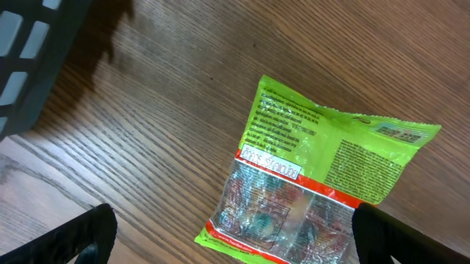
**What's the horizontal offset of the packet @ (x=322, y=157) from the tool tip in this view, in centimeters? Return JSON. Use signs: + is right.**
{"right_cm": 7}

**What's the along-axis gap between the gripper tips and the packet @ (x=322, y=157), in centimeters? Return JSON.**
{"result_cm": 9}

